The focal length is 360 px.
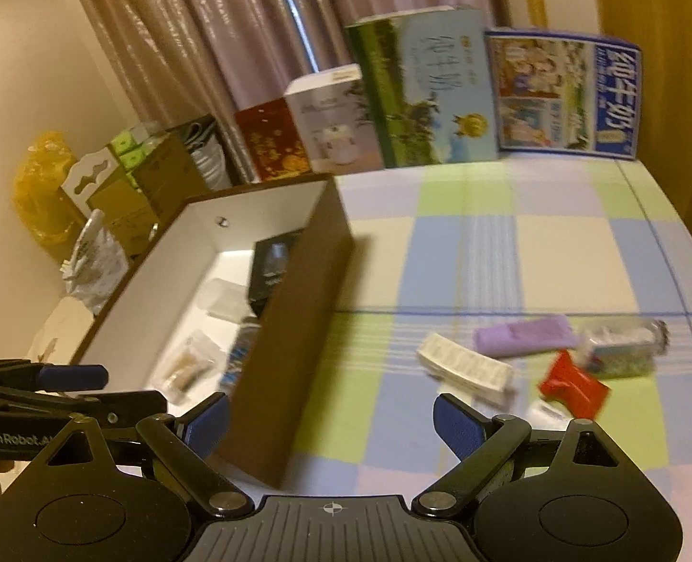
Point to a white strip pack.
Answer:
(467, 366)

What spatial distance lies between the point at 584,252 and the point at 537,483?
1.371 feet

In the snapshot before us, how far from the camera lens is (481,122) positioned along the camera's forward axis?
510 millimetres

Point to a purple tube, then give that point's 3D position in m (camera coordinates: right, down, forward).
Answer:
[524, 335], at (0.169, 0.049, 0.304)

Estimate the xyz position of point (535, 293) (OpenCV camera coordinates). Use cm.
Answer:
(21.0, 1.0, 35.7)

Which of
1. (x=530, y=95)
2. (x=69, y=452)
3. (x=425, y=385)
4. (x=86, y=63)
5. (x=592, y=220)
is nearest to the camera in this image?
(x=69, y=452)

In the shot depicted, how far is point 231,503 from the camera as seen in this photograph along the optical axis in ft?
0.170

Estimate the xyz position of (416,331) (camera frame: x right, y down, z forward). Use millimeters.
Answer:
(74, 52, 367)

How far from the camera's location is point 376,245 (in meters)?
0.478

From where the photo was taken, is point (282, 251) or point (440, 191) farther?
point (440, 191)

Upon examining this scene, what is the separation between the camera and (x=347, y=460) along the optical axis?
28.4 centimetres

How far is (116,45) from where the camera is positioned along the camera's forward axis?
1.225 meters

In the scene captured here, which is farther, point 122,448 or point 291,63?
point 291,63

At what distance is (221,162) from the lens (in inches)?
58.80

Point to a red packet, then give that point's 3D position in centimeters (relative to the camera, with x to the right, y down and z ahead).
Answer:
(572,388), at (19.2, 8.5, 24.6)

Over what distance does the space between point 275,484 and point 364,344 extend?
17.1cm

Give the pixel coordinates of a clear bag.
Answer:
[620,345]

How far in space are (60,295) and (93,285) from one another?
0.587 m

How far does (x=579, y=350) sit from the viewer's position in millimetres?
266

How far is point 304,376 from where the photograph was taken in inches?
13.20

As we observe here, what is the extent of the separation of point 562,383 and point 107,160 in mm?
1666
